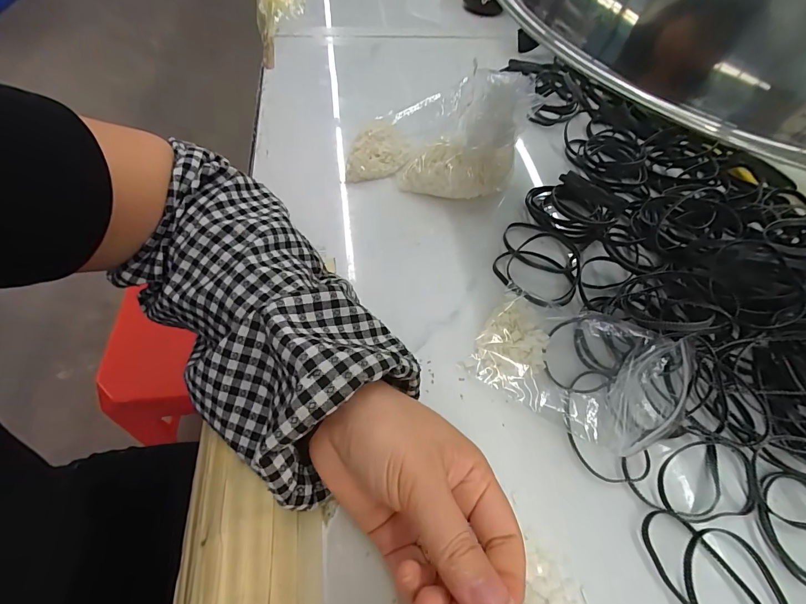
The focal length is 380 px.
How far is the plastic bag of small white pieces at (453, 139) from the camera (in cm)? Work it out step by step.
Opposite edges: (346, 180), (533, 82)
Physical size ≈ 19.1 cm
Size in pixels = √((533 - 346)² + (180 - 82)²) = 211 px
Distance = focal length × physical size / size in pixels = 380 × 19.1 / 211 = 34.4 cm
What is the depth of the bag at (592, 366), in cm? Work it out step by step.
Opposite edges: (474, 344), (685, 409)
Physical size ≈ 15.1 cm
Size in pixels = √((685 - 474)² + (409 - 344)²) = 221 px
Distance = focal length × physical size / size in pixels = 380 × 15.1 / 221 = 26.0 cm
